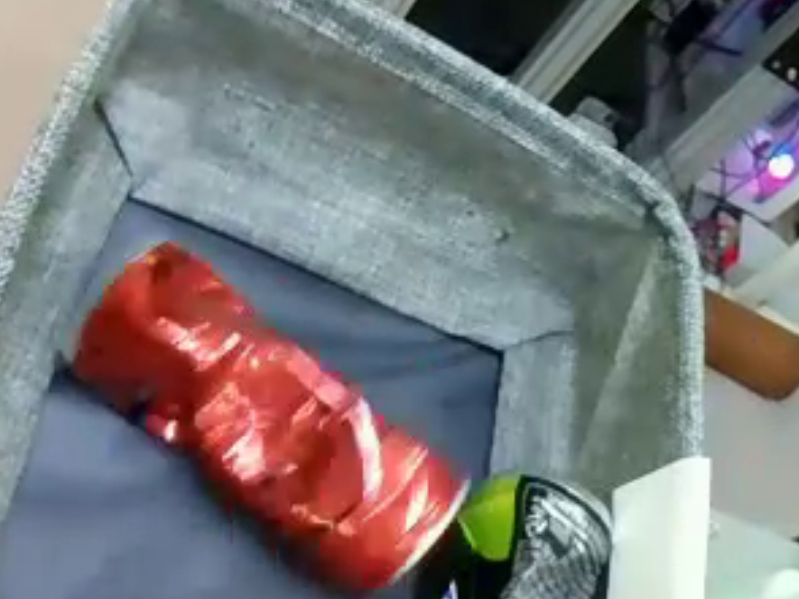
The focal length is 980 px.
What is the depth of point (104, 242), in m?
0.326
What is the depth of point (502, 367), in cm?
39.7
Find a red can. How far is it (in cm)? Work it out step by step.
Pixel: (174, 348)
Endpoints: (107, 292), (424, 551)
Apparent span = sqrt((424 - 107)^2 + (551 - 292)^2) = 409 px
Actual span ≈ 12.4 cm
Depth = focal length * actual span / apparent span = 980 * 12.4 / 409 = 29.7 cm
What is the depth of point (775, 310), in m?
1.924
